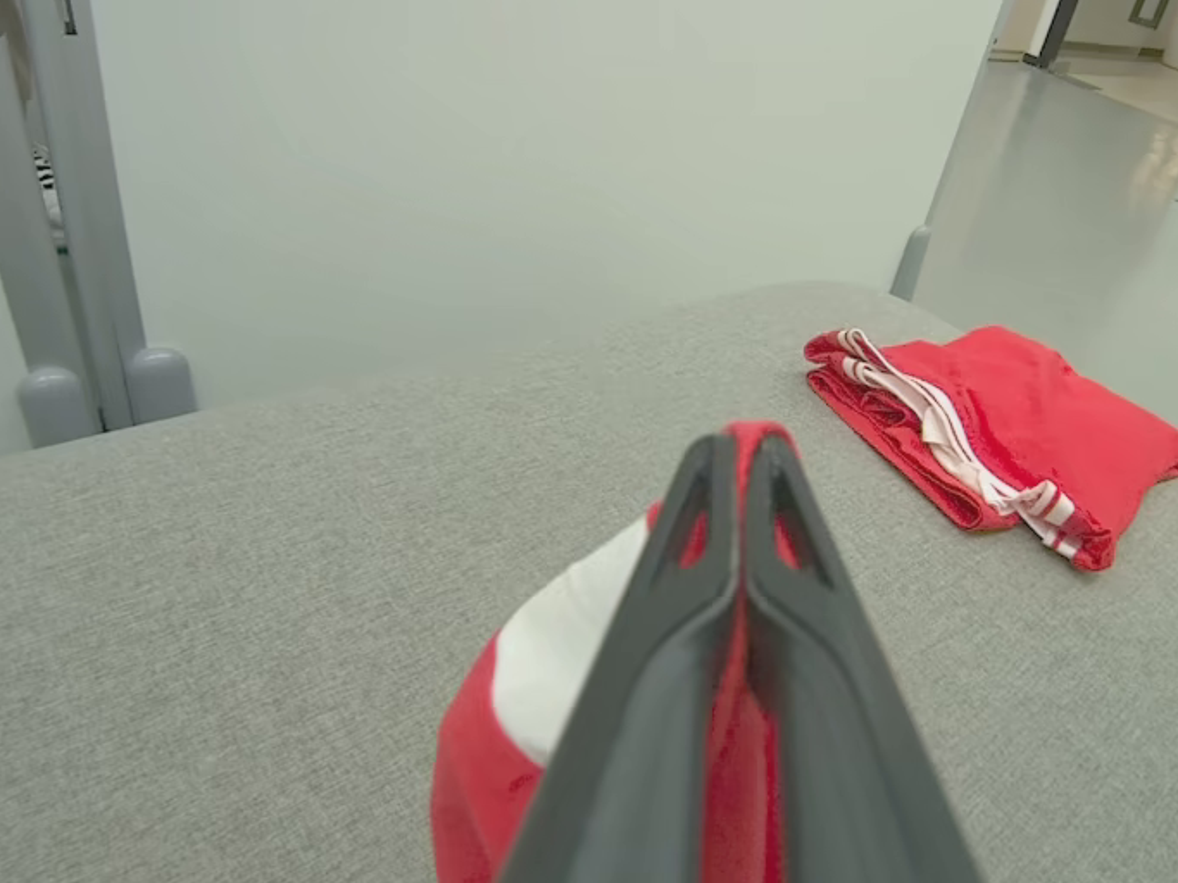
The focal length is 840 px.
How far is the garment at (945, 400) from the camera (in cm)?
44.9
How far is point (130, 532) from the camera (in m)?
0.318
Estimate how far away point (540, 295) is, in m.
0.839
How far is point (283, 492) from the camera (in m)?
0.352
